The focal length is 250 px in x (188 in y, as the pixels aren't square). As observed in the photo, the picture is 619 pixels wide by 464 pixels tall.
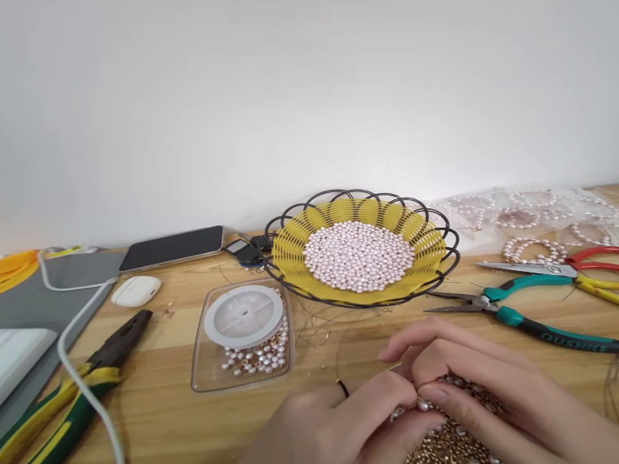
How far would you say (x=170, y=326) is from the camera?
309 millimetres

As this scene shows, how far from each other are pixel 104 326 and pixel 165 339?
9.6 centimetres

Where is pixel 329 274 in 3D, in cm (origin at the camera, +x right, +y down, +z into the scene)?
(2.4, 6.5, 29.3)

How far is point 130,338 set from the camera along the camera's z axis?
29.0 cm

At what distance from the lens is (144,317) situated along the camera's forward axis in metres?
0.303

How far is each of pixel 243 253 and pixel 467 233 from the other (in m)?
0.311

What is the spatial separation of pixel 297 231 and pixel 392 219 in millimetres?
131

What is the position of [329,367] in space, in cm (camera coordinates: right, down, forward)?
(1.9, 16.6, 23.8)

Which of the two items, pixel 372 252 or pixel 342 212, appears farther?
pixel 342 212

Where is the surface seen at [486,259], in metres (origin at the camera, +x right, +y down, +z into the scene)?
(0.218, 0.045, 0.295)

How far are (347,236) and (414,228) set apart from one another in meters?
0.088

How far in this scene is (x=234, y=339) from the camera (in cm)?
26.1

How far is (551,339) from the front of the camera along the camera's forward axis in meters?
0.208

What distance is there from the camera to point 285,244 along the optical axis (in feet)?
1.040

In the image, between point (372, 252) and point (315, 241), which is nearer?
point (372, 252)

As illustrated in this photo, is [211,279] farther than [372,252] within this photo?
Yes

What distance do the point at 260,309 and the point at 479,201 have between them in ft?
1.177

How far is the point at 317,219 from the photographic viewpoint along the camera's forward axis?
14.14 inches

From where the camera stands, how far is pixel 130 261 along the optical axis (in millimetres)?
409

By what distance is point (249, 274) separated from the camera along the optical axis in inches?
13.42

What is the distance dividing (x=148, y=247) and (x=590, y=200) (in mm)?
651
